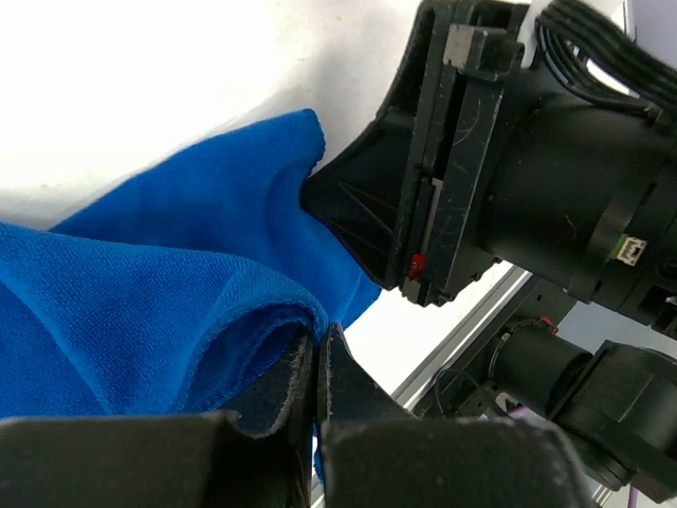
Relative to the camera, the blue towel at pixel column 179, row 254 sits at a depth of 16 centimeters.
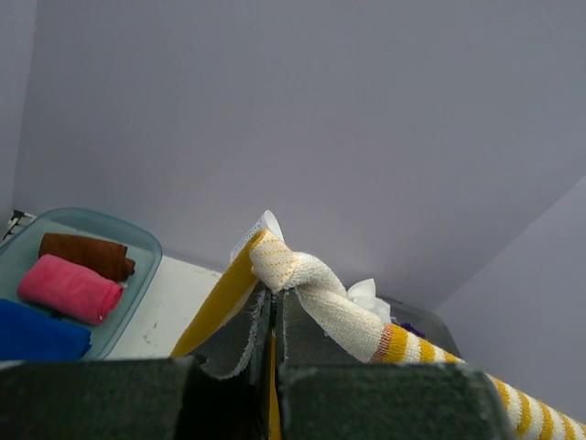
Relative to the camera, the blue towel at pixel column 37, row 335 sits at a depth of 54 centimeters.
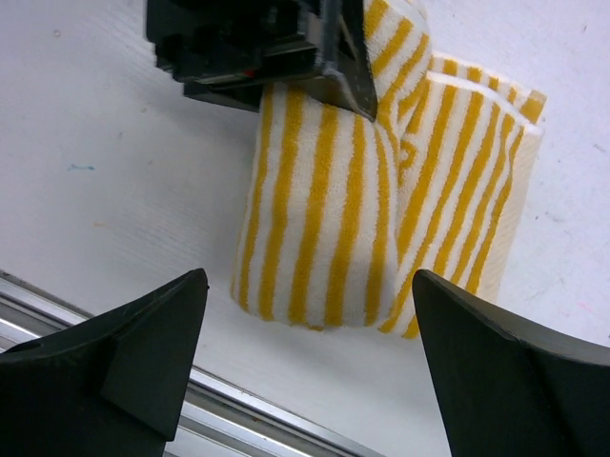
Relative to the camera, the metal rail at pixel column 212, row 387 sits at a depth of 26 centimeters.
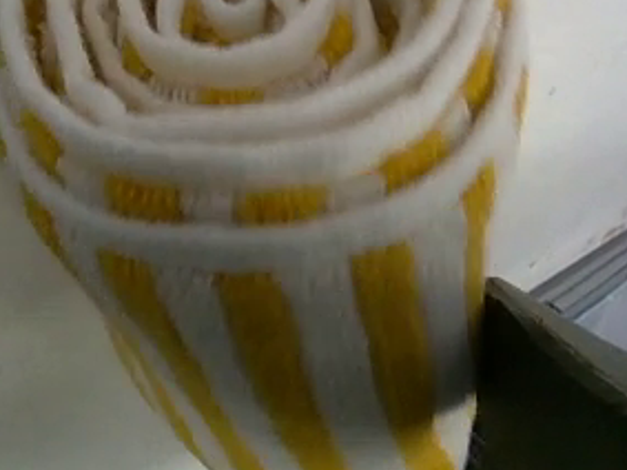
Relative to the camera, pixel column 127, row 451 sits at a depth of 28 centimeters.
